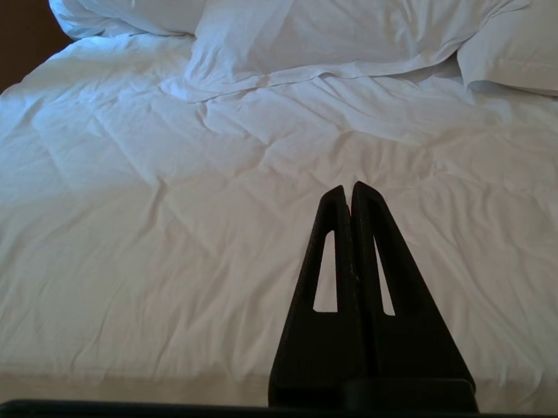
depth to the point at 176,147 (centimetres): 71.4
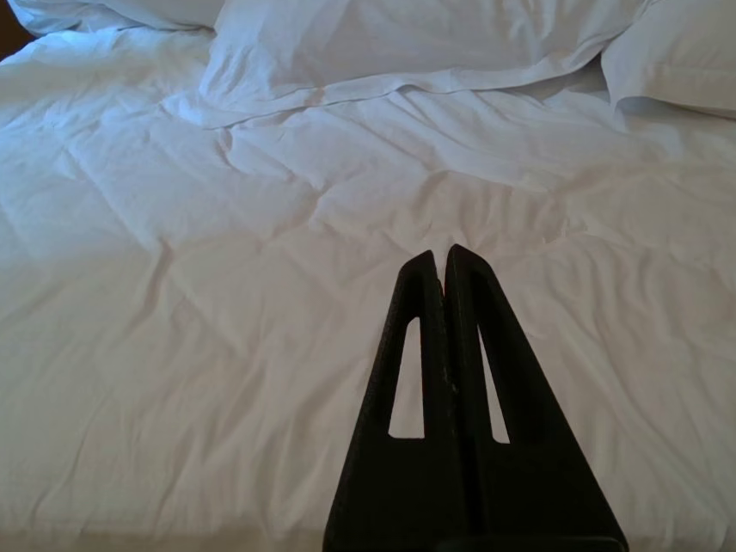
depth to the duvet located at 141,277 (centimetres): 59.1
